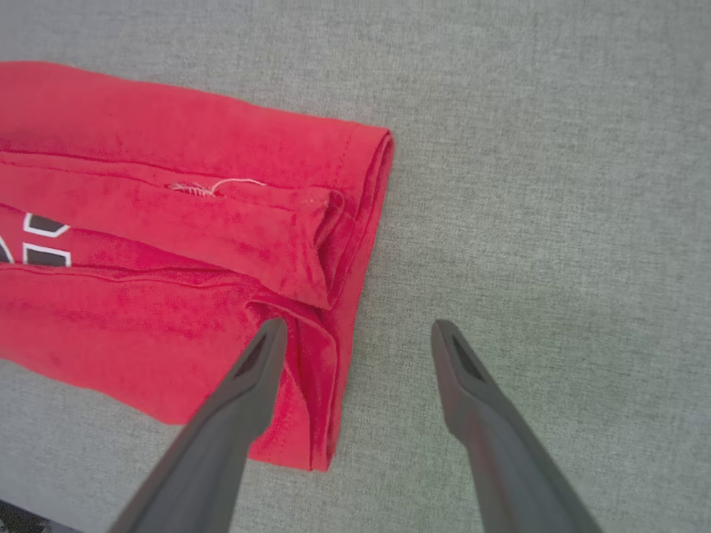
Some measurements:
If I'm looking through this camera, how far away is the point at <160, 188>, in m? approximately 0.15 m
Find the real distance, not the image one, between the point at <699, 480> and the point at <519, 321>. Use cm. approximately 9 cm
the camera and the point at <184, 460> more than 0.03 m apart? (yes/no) yes
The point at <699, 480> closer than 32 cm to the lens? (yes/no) yes
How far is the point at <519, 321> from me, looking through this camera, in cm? approximately 14 cm
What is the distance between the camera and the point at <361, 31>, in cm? approximately 16 cm
